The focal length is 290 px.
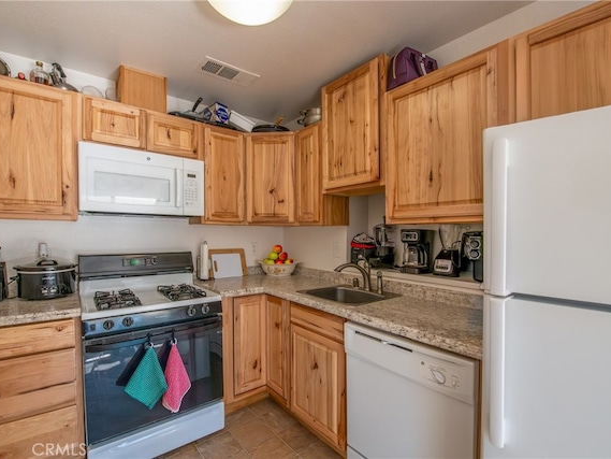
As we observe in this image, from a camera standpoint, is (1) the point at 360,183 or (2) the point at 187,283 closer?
(1) the point at 360,183

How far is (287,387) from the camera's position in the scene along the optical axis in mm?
1995

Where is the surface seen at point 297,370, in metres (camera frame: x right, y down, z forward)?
(-0.05, 0.92, 1.90)

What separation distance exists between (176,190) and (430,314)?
1812 millimetres

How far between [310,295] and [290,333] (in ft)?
0.95

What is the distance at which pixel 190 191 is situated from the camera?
216 cm

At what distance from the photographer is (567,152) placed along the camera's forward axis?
0.80 meters

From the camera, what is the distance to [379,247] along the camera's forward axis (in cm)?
215

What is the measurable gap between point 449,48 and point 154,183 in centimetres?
208

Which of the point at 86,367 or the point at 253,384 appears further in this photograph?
the point at 253,384

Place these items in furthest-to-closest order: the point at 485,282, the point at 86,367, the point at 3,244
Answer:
the point at 3,244
the point at 86,367
the point at 485,282

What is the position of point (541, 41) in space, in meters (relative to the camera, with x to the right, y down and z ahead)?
(0.94, -0.75, 1.18)

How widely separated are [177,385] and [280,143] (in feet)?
6.25

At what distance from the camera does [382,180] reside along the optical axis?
1.76 m

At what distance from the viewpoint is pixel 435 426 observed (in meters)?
1.19

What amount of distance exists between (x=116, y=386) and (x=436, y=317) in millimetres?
1699

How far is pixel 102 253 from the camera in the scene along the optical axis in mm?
2092

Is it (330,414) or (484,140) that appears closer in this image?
(484,140)

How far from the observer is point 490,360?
92 cm

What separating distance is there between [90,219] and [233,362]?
1.44 meters

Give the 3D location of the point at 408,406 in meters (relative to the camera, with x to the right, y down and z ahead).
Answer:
(0.45, 0.77, 1.29)

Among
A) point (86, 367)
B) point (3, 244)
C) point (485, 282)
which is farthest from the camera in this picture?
point (3, 244)

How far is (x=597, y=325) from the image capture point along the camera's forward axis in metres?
0.76
